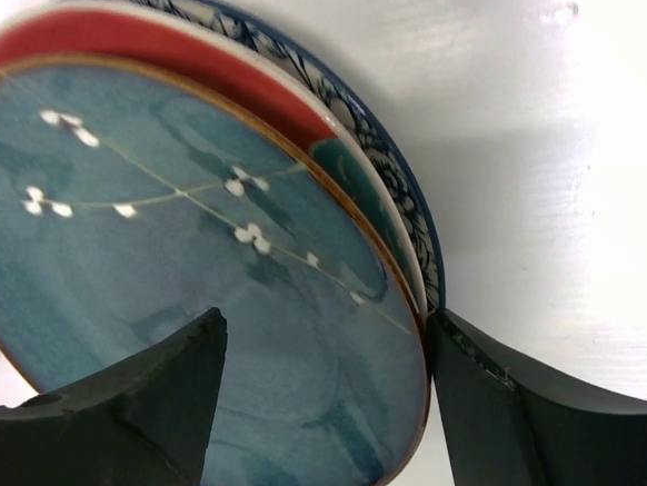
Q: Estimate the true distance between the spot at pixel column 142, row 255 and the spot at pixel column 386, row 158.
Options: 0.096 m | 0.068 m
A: 0.096 m
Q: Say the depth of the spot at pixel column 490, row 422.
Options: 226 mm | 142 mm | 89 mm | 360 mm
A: 89 mm
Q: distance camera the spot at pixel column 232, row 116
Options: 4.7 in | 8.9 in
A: 4.7 in
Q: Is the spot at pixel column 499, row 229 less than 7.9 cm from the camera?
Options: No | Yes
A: No
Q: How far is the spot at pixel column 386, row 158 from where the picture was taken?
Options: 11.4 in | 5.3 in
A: 5.3 in
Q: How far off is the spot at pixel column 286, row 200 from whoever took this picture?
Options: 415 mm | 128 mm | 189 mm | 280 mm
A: 128 mm
